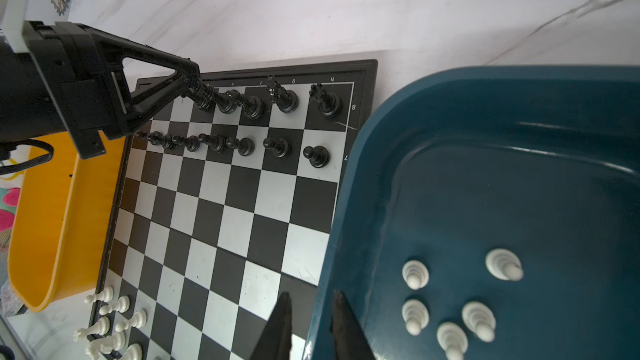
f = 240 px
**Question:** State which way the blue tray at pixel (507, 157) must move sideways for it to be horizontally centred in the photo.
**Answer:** Left.

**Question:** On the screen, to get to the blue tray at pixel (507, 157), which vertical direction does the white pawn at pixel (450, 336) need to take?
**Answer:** Up.

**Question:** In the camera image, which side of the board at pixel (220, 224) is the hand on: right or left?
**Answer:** Right.

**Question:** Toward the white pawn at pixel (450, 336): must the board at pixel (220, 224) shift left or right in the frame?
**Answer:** Right.

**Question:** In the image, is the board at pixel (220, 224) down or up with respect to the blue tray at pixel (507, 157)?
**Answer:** Down.

